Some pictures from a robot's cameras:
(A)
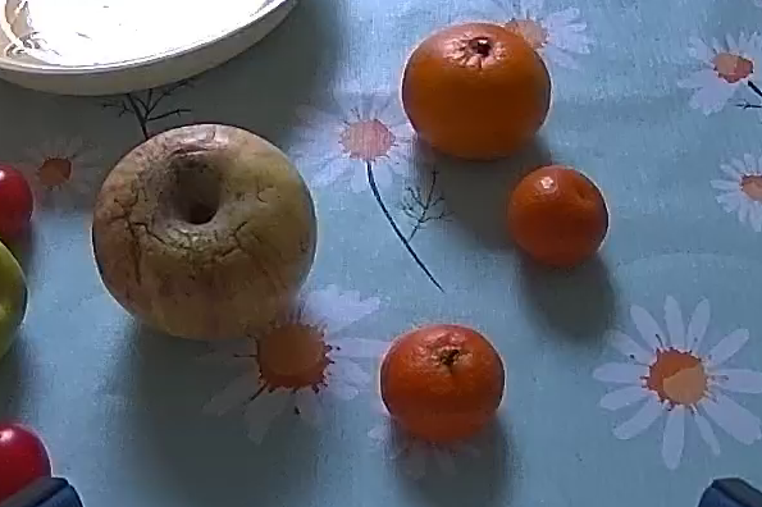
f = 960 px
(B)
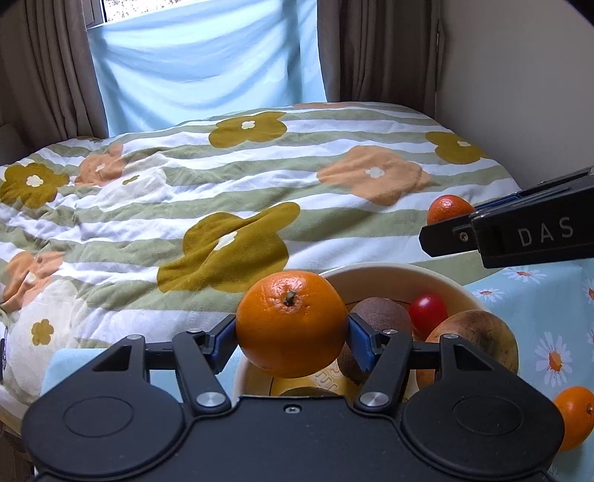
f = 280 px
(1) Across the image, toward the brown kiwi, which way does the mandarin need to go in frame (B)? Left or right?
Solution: Right
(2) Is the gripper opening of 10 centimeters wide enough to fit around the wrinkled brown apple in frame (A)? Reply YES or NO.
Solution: YES
